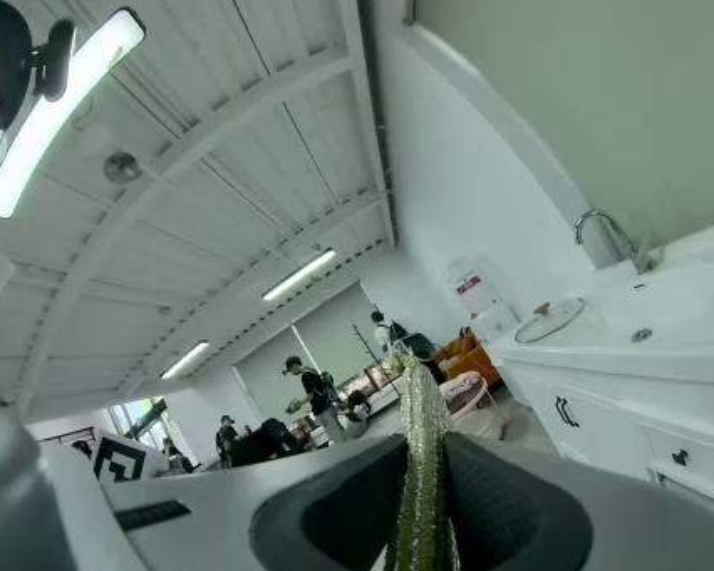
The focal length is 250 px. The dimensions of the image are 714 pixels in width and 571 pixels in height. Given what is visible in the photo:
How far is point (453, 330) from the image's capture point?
14.612ft

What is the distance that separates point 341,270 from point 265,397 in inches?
123.41

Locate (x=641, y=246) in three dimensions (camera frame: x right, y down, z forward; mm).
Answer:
(796, -143, 442)

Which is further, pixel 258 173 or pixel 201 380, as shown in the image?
pixel 201 380

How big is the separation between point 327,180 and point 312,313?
306.5cm

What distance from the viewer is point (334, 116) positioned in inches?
82.09

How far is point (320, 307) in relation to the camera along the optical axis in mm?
5286

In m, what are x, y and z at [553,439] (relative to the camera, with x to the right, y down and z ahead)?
(0.886, 0.726, 0.814)

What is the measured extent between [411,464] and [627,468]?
32.96 inches

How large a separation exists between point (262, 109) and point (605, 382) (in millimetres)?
2189

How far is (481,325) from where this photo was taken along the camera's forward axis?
1.695 m

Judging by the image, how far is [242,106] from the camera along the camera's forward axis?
1.483m

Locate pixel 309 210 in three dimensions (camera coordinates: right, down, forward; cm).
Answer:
(-60.4, -92.7, 319.1)

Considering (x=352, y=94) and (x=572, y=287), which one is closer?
(x=572, y=287)

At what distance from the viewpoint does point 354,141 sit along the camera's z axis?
2.470 m

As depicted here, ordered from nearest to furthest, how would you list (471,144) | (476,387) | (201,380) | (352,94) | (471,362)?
(471,144)
(476,387)
(352,94)
(471,362)
(201,380)

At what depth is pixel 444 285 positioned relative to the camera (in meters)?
3.435

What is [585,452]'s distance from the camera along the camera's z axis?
1.799ft

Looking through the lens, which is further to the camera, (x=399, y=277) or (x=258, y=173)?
(x=399, y=277)

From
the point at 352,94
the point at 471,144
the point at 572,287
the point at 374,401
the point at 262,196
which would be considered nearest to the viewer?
the point at 572,287

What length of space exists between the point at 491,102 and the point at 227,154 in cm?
193.7

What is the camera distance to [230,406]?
204.97 inches

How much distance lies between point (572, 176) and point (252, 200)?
264.8cm
